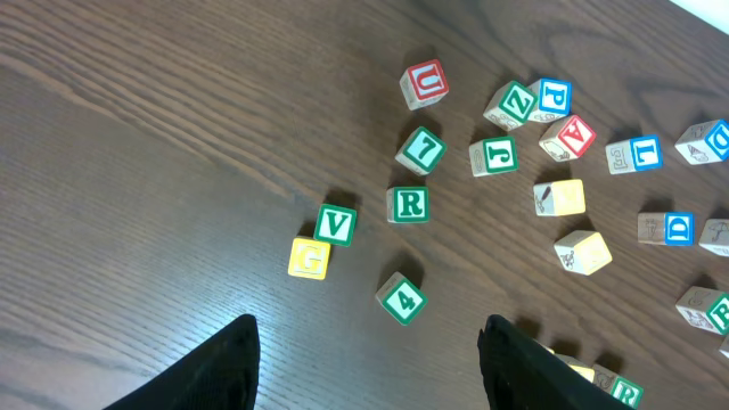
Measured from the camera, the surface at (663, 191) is thirty-eight centimetres away.
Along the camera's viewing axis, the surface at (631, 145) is thirty-four centimetres out.
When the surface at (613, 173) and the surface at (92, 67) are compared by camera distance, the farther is the surface at (613, 173).
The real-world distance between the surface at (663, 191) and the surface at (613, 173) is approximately six centimetres.
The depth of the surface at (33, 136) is thirty centimetres.
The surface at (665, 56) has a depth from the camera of thirty-eight centimetres.
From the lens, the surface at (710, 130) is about thirty-five centimetres away.
